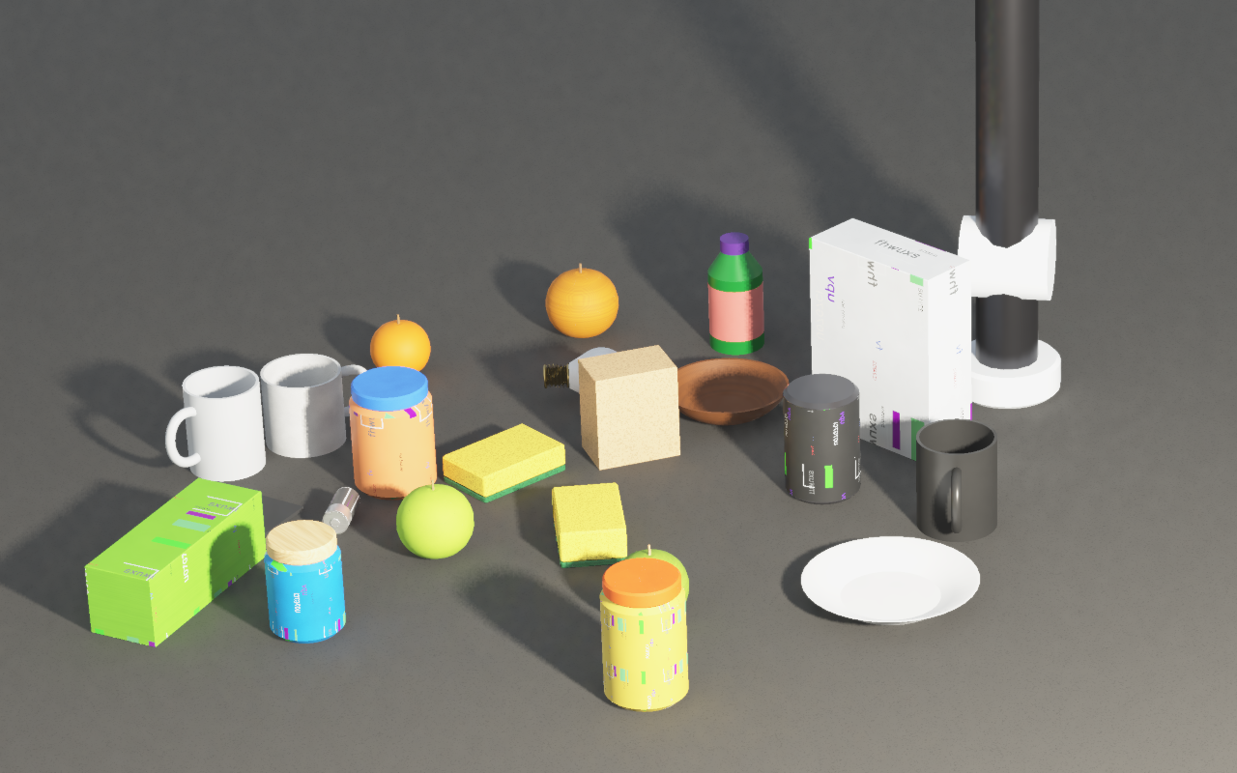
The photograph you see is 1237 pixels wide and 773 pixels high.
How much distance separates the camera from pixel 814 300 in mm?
4280

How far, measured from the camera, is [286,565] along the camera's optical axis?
12.904ft

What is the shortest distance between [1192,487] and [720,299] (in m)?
0.567

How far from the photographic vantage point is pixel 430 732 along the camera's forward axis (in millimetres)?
3814

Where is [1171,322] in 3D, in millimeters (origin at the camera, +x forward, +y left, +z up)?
(4518, -583, 68)

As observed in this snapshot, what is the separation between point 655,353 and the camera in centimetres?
427.0

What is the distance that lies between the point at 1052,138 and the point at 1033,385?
2.304 feet

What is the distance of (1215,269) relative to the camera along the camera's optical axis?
4.633 metres

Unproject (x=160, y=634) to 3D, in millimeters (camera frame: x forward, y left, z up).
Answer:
(3976, 424, -230)

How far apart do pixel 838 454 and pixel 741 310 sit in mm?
355

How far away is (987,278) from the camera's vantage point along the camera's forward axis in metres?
4.300

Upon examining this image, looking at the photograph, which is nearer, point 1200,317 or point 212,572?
point 212,572

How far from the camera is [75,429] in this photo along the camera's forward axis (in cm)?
438.8

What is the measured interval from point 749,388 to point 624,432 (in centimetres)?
19.7

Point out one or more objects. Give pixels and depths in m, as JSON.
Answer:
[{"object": "box", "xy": [175, 561], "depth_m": 3.976}, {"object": "mug", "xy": [304, 404], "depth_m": 4.284}]

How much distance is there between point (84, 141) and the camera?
16.659 ft

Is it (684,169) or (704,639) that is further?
(684,169)

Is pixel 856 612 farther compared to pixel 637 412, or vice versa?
pixel 637 412
